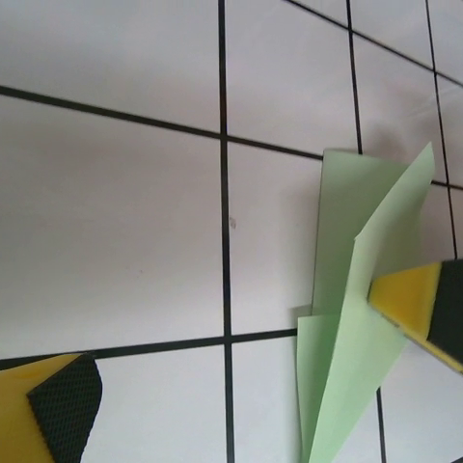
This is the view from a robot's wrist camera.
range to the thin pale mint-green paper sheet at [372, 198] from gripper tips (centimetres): 17.9
